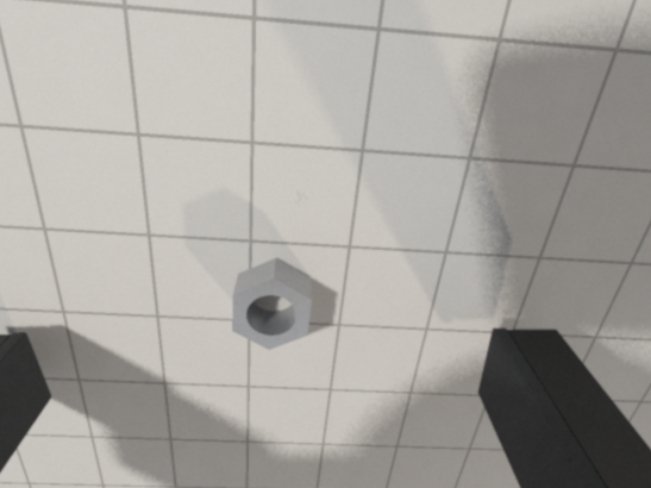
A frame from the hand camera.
Operator: The surface at column 371, row 438 and the surface at column 242, row 226: which of them is farther from the lens? Use a full sentence.
Robot: Between the surface at column 371, row 438 and the surface at column 242, row 226, the more distant from the lens is the surface at column 371, row 438.
Operator: Work out how far the nut near column 271, row 321 is from the camera's viewpoint. (Unit: cm) Use a full sentence.
Robot: The z-distance from the camera to the nut near column 271, row 321 is 7.6cm.
Operator: need distance the surface at column 242, row 226 to the surface at column 526, row 277
(Unit: cm) Use a full sentence.
Robot: The surface at column 242, row 226 and the surface at column 526, row 277 are 5.2cm apart.
